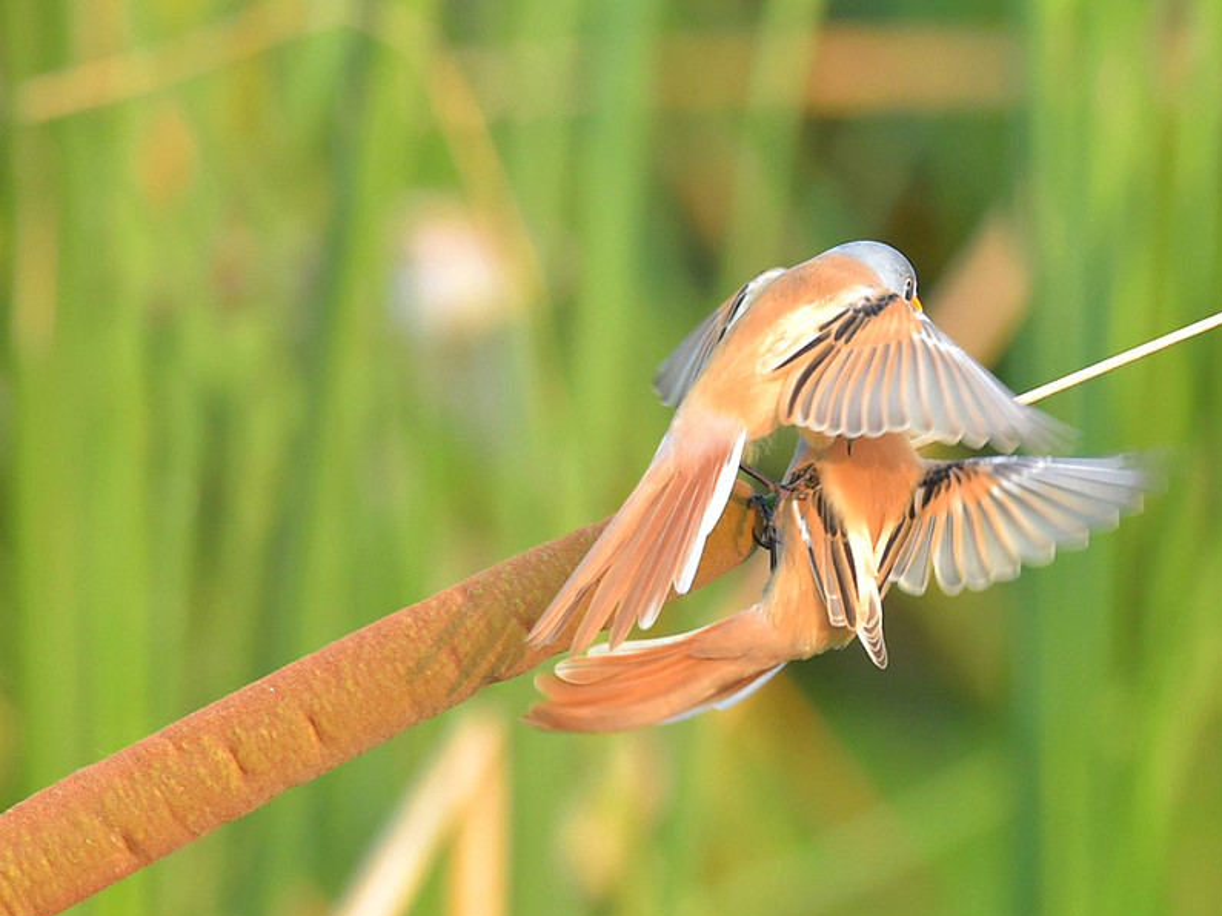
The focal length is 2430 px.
### I'd like the real length of the bird at (x=849, y=569), please.
16.5 centimetres end to end.

### Estimate the distance from the camera to the bird at (x=849, y=569).
Roughly 60.1 centimetres from the viewpoint.

